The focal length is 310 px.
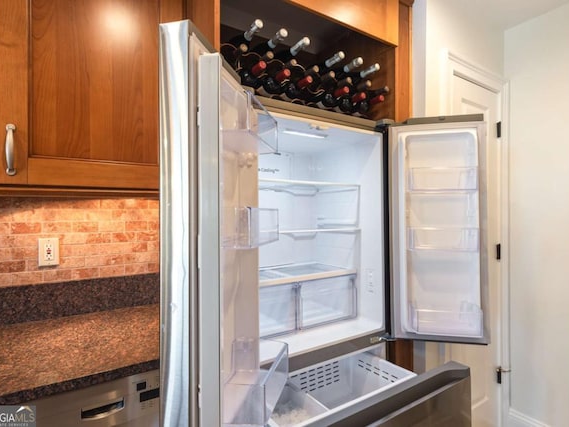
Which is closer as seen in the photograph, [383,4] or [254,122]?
[254,122]

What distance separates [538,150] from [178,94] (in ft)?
6.61

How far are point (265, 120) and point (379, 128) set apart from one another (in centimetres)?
66

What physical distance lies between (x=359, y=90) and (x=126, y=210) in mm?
1198

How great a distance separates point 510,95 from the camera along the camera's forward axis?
181 centimetres

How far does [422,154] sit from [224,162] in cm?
102

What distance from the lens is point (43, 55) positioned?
932 mm

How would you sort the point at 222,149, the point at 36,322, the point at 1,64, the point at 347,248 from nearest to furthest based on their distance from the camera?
the point at 222,149 → the point at 1,64 → the point at 36,322 → the point at 347,248

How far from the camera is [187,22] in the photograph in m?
0.53

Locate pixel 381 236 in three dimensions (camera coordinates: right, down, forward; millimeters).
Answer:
(448, 105, 1397)

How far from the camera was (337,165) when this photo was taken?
1.61m

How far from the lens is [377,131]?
138 centimetres

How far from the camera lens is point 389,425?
78cm

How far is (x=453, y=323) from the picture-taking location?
1.32 metres

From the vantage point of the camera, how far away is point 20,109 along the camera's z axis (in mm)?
903

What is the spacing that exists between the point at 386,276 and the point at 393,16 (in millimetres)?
1185

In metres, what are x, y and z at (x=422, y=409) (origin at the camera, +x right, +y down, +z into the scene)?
(0.38, 0.54, 0.84)

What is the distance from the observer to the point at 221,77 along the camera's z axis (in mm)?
592

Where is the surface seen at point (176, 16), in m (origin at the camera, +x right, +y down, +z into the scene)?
(-0.39, -0.71, 1.12)

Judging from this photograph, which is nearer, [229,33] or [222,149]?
[222,149]

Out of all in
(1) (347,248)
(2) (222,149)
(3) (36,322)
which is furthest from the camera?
(1) (347,248)

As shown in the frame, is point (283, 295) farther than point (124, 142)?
Yes

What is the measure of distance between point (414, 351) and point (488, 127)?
1355 mm
